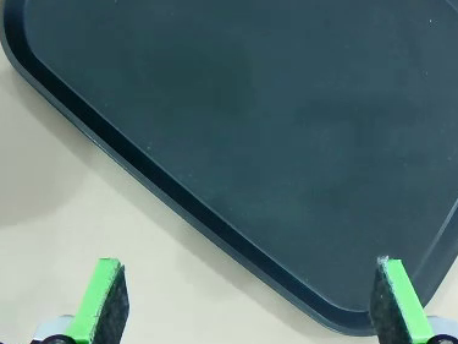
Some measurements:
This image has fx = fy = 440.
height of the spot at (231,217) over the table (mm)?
0 mm

